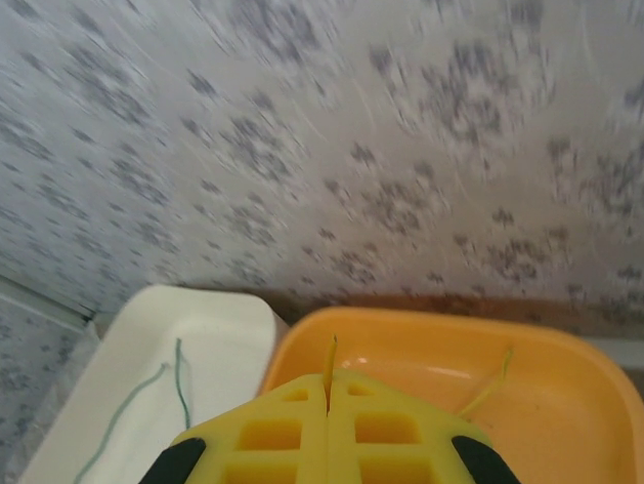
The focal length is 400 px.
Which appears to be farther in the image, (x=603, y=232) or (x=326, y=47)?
(x=603, y=232)

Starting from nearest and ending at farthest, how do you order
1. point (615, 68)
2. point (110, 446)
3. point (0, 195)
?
1. point (615, 68)
2. point (0, 195)
3. point (110, 446)

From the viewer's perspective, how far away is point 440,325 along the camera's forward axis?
0.914 ft

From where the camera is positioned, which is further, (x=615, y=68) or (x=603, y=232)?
(x=603, y=232)

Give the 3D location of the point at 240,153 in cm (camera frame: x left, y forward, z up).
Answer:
(4.8, 23.2, 5.1)

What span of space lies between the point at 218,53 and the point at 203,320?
37.9 cm

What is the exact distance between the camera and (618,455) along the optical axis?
8.57 inches

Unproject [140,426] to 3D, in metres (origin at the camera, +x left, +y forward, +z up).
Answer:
(0.212, 0.465, -0.215)

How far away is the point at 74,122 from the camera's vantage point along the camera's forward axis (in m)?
0.25

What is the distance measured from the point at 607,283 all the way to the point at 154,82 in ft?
0.94

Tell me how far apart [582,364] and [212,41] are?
260mm

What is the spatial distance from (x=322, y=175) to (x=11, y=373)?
68.0 cm

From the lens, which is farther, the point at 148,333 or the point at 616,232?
the point at 148,333

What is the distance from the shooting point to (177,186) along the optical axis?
28.1 centimetres

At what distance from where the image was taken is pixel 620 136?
16.0 centimetres

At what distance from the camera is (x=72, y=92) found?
0.23m

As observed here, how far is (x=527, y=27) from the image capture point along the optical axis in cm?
13.6

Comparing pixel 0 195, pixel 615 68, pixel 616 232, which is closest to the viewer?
pixel 615 68

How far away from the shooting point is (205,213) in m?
0.30

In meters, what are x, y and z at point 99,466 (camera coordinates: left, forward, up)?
(0.253, 0.451, -0.255)

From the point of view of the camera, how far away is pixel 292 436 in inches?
2.83

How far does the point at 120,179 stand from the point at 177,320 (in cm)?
26.6

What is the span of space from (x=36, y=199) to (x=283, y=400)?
389 mm
